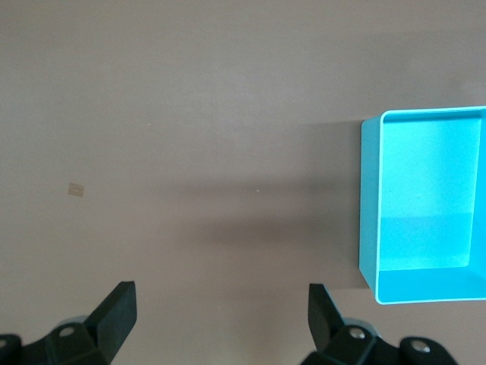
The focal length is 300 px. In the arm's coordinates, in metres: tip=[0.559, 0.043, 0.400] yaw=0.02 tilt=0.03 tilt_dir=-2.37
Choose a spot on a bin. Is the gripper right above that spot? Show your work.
Bin: pixel (369, 206)
Spot straight below the gripper: (241, 186)
Error right in the image ≈ 0.224 m
Error up in the image ≈ -0.030 m
Image right, in the arm's axes = (cos(yaw), sin(yaw)) = (cos(0.02), sin(0.02)) = (1.000, 0.020)
Image up, in the arm's axes = (-sin(yaw), cos(yaw)) = (-0.020, 1.000)
Move = error right × image right + error up × image up = 0.224 × (1.000, 0.020) + (-0.030) × (-0.020, 1.000) = (0.225, -0.026) m
Target = tip + move = (0.559, 0.043) + (0.225, -0.026) = (0.784, 0.017) m
Distance to move = √(0.225² + (-0.026)²) = 0.226 m
Lined up (within 0.02 m)? 0.226 ≥ 0.02, so no
